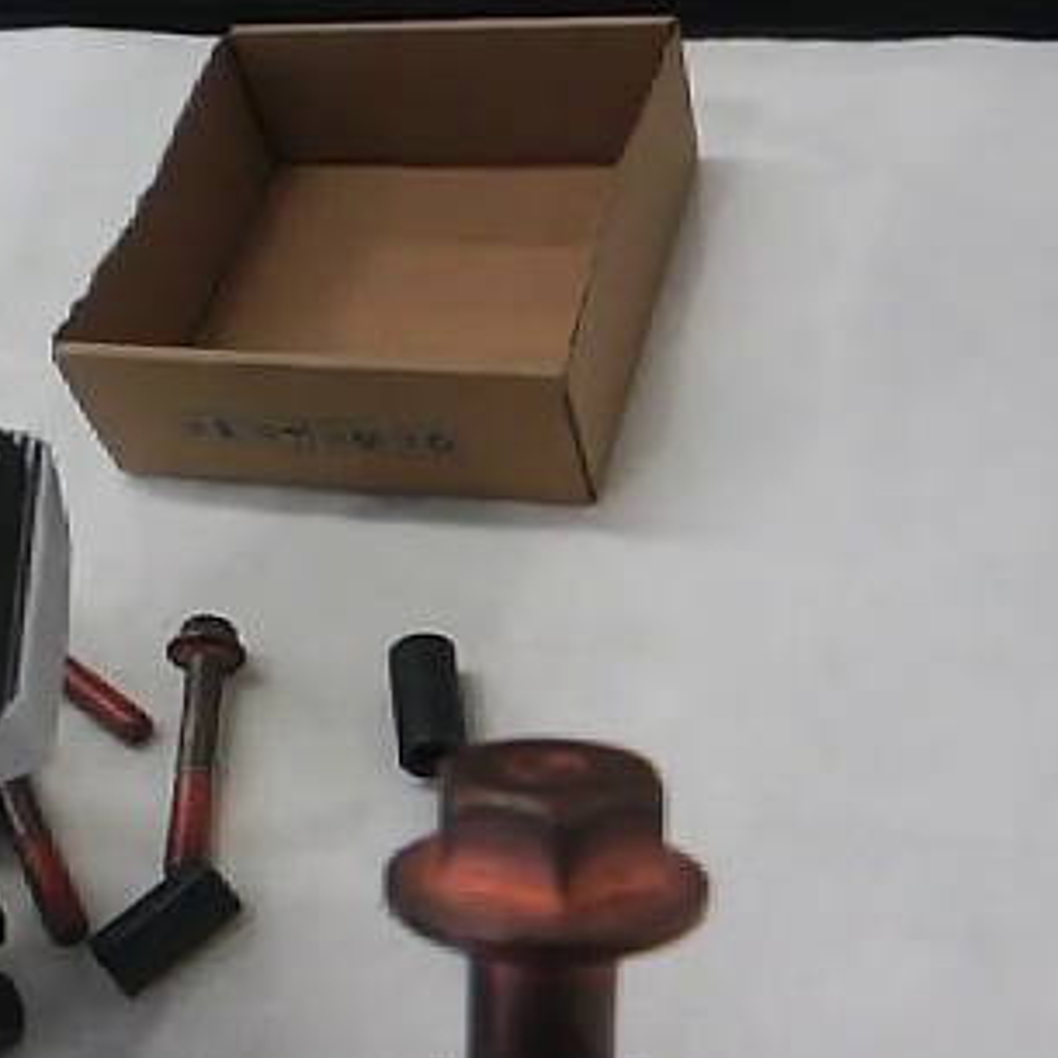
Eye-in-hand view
Q: Judging by the image, how wide do you think the open brown cardboard box is? In inches, please.
A: Looks like 6.6 inches.
Q: Distance from camera: which is greater, the copper-coloured hex-head bolt or the open brown cardboard box?
A: That's the open brown cardboard box.
